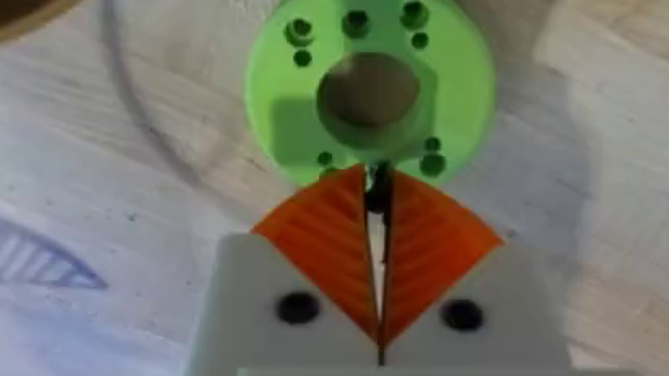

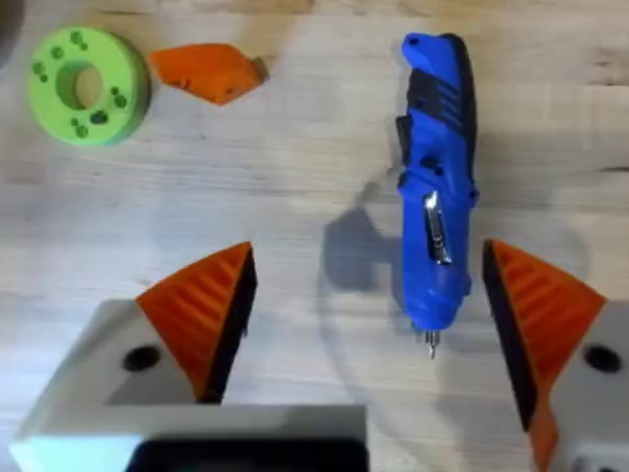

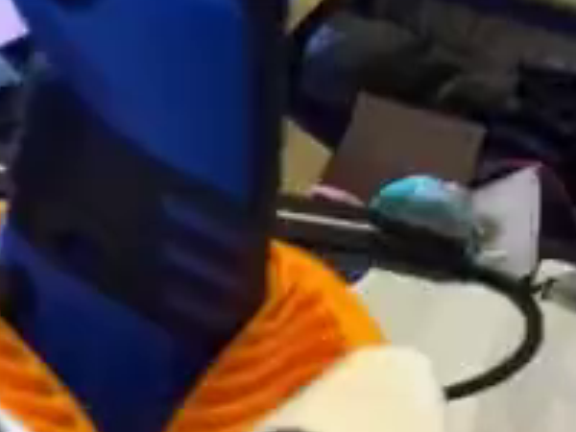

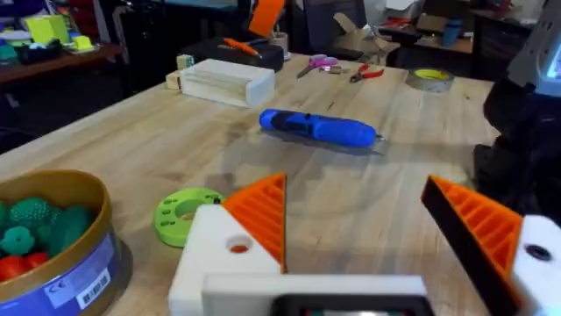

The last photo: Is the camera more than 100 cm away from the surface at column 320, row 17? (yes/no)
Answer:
Yes.
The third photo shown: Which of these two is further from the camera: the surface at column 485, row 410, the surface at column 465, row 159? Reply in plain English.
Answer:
I'd go with the surface at column 465, row 159.
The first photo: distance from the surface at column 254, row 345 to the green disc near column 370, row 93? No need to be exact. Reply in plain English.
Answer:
Somewhere around 12 cm.
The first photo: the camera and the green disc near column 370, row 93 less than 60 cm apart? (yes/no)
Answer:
Yes.
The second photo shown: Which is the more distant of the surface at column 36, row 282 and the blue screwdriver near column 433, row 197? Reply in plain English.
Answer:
The surface at column 36, row 282 is further away.
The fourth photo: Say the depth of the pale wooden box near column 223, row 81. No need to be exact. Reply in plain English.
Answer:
Depth: 69 cm.
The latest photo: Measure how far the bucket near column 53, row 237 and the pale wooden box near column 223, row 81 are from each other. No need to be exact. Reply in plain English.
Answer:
~48 cm
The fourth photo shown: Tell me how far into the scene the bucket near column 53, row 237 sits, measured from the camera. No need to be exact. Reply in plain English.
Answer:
It's about 28 cm away.
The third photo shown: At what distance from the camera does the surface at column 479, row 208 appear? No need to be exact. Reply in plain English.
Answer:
Maybe 111 cm.
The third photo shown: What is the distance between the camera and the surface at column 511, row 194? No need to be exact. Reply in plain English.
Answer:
Approximately 111 cm.
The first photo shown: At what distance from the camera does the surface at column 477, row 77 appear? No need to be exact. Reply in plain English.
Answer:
That's 20 cm.
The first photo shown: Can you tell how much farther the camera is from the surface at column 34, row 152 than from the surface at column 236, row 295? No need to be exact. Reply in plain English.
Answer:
10 cm.
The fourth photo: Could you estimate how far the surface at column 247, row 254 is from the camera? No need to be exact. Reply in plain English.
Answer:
The depth is 15 cm.
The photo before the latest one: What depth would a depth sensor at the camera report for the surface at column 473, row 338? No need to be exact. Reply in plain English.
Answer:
About 81 cm from the camera.
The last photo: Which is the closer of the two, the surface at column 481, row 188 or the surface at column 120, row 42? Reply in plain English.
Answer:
The surface at column 481, row 188 is closer.
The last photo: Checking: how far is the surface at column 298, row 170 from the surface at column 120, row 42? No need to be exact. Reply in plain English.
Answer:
Best guess: 235 cm.
